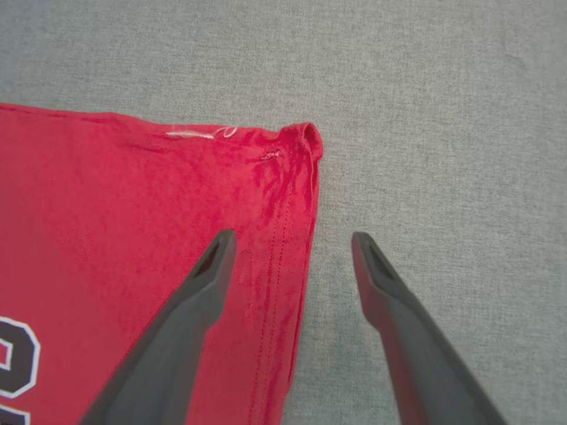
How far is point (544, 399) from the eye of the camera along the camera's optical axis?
0.150 metres

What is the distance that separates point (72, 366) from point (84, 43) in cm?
20.0

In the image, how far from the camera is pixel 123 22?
0.190m

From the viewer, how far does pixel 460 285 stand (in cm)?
15.8

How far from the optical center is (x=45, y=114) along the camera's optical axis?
173mm

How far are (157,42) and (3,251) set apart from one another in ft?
0.518

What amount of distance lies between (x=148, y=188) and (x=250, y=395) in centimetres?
12.5

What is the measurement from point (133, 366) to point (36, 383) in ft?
0.523

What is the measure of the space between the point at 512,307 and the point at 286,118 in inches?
6.54

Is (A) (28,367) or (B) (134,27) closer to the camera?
(A) (28,367)

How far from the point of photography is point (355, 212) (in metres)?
0.165

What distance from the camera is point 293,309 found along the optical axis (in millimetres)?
153

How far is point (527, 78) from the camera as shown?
0.181m

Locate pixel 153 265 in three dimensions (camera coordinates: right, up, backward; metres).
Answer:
(-0.072, -0.029, -0.159)

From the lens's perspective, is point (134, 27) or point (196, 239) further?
point (134, 27)

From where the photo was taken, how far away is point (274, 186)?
162 mm

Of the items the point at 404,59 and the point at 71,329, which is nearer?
the point at 71,329

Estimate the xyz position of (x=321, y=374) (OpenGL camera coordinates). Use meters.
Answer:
(0.020, -0.086, -0.153)

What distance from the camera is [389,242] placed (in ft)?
0.530

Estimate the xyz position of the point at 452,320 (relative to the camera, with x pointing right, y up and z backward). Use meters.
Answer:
(0.091, -0.058, -0.156)
